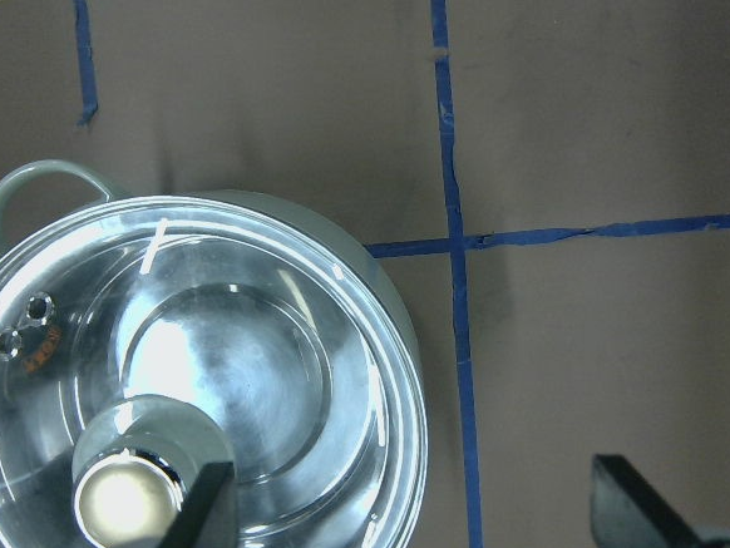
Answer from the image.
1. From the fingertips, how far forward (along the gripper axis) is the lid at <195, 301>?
The lid at <195, 301> is 208 millimeters ahead.
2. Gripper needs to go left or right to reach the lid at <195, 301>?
Left for the lid at <195, 301>.
